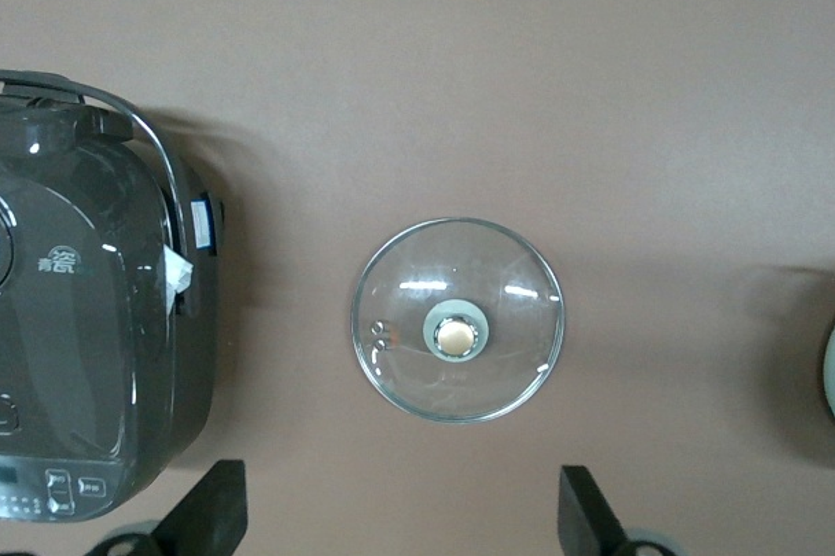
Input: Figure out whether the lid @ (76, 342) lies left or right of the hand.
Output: left
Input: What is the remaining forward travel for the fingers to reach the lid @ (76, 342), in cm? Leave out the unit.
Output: 26.1
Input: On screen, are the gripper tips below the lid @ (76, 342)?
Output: yes
